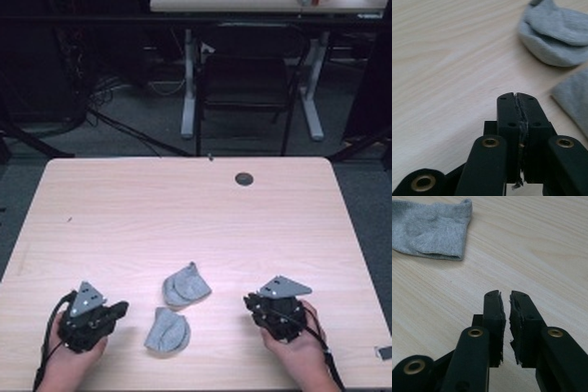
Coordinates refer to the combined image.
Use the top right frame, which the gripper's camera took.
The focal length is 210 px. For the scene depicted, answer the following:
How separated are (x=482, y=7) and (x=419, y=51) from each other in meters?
0.092

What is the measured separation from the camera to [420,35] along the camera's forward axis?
20.4 cm

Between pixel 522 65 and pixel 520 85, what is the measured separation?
0.023 metres

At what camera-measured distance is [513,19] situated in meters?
0.222

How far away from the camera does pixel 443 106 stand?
0.528 feet

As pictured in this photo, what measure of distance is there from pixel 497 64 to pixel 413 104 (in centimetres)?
7.9

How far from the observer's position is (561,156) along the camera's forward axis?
64 mm

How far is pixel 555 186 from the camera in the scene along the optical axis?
2.73 inches

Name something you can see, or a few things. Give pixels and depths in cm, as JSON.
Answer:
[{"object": "folded sock", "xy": [559, 35], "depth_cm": 18.7}]

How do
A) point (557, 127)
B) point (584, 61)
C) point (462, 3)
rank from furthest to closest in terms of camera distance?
1. point (462, 3)
2. point (584, 61)
3. point (557, 127)

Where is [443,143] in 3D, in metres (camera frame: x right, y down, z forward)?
(-0.032, 0.032, 0.145)

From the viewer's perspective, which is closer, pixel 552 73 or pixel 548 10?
pixel 552 73

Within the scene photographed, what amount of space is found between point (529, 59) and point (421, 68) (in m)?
0.097

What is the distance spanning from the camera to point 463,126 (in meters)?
0.153

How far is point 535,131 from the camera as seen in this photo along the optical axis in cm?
7.7

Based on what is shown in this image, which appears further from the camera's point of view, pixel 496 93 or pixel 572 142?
pixel 496 93

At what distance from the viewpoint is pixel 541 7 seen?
20.6 cm

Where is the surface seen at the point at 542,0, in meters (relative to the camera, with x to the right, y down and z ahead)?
(0.055, -0.102, 0.215)
